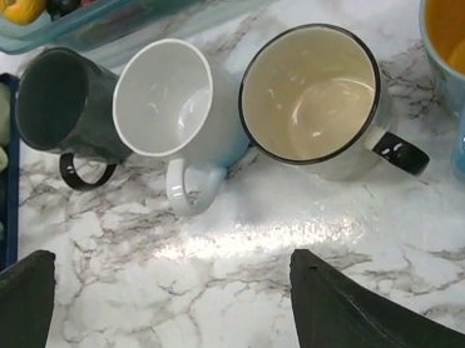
### To slide the dark mug located at 64,102 away from the white mug located at 176,114, which way do I push it, right or left, from the camera's view?
Left.

### In a selfie-style mirrored version of this photo, is the dark mug located at 64,102 on the left side?
No.

